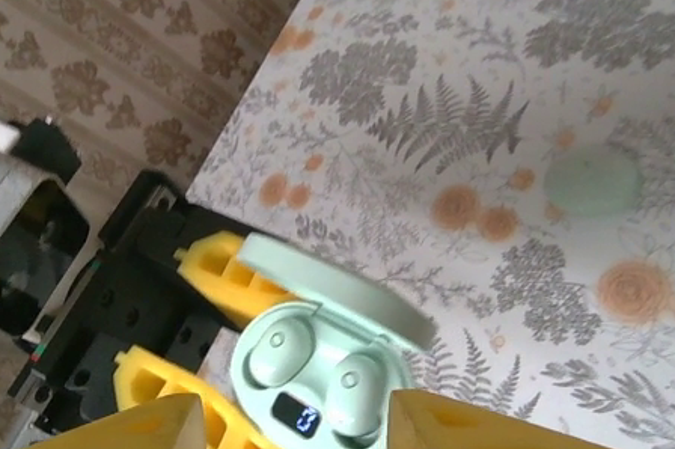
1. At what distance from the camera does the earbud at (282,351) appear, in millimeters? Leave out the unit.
170
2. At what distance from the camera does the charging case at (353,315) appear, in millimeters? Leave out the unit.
143
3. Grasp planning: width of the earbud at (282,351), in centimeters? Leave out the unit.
1.5
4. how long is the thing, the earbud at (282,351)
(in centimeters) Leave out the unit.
2.2
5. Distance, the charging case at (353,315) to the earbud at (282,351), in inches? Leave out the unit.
1.4
